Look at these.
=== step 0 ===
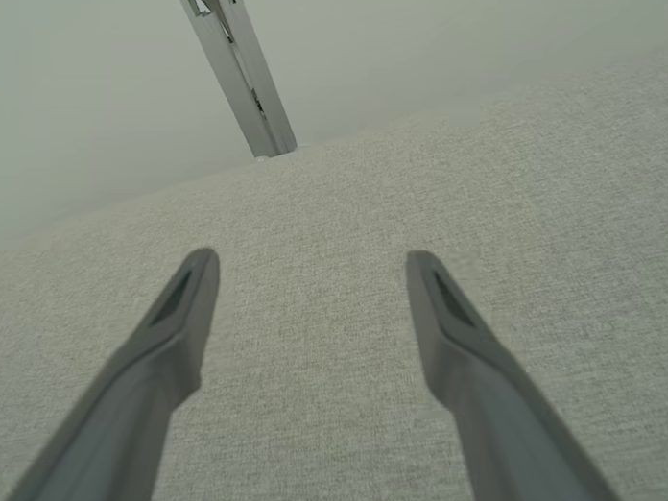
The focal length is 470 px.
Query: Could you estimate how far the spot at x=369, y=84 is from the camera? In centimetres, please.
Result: Approx. 68.7cm
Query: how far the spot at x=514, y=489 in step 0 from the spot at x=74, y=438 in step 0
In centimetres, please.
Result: Approx. 5.9cm
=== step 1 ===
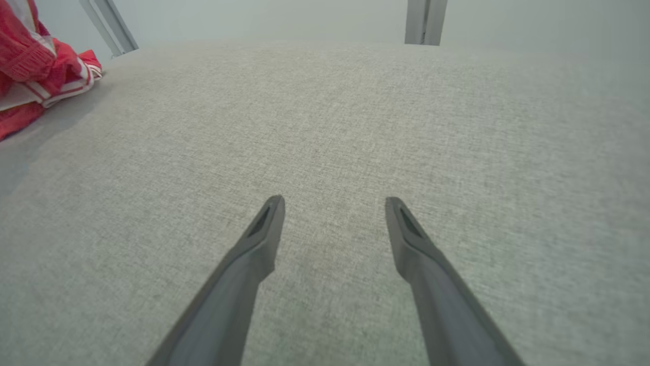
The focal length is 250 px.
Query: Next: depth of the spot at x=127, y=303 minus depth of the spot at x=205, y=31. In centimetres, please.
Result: Approx. -63.5cm
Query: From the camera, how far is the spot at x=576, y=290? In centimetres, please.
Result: Approx. 9.5cm
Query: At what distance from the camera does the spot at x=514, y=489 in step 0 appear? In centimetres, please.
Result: Approx. 6.6cm
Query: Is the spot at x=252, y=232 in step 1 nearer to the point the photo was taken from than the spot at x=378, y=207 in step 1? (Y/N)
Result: Y
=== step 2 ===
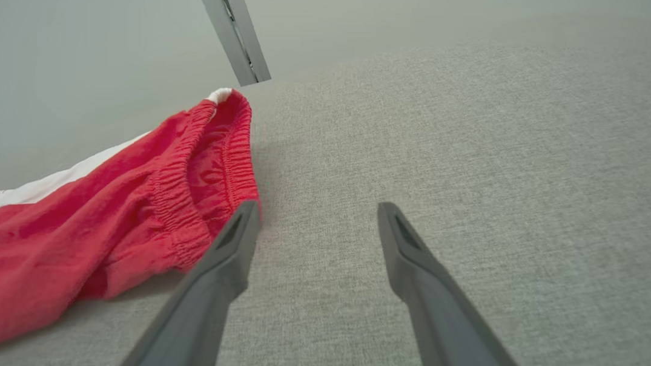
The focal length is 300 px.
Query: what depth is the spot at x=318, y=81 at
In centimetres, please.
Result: Approx. 32.8cm
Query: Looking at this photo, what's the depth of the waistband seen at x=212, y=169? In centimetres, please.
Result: Approx. 17.5cm
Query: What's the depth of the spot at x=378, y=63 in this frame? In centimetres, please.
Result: Approx. 33.0cm
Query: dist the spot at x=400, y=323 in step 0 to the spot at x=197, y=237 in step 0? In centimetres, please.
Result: Approx. 18.5cm
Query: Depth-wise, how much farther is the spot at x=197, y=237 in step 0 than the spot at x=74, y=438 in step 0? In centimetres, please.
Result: Approx. 29.1cm
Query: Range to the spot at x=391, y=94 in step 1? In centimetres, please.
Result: Approx. 20.2cm
